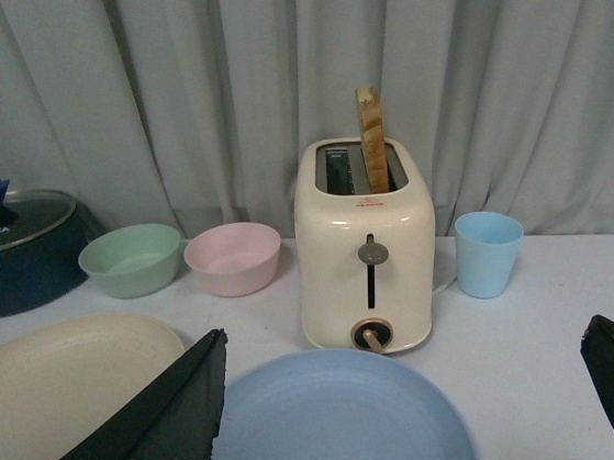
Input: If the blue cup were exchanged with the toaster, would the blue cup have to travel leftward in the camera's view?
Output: Yes
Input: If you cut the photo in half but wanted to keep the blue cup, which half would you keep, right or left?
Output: Right
